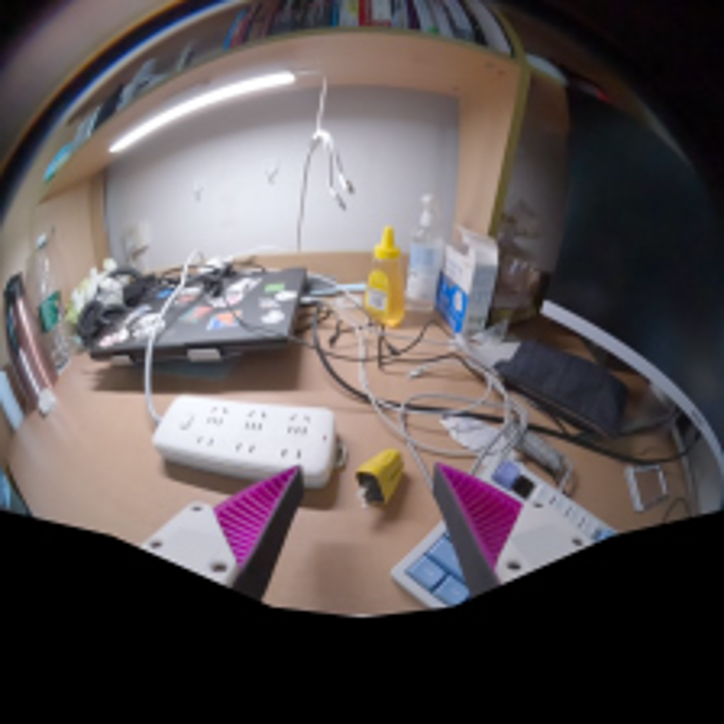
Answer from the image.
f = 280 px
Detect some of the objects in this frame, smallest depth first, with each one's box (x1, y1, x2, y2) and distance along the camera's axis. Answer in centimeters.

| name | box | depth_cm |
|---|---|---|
| white power strip | [152, 394, 336, 488] | 22.4 |
| black fabric pouch | [495, 343, 627, 440] | 26.4 |
| black laptop | [90, 268, 307, 365] | 35.1 |
| blue and white box | [436, 226, 498, 336] | 37.5 |
| yellow glue bottle | [365, 226, 404, 326] | 40.3 |
| clear plastic bottle | [407, 194, 446, 310] | 42.1 |

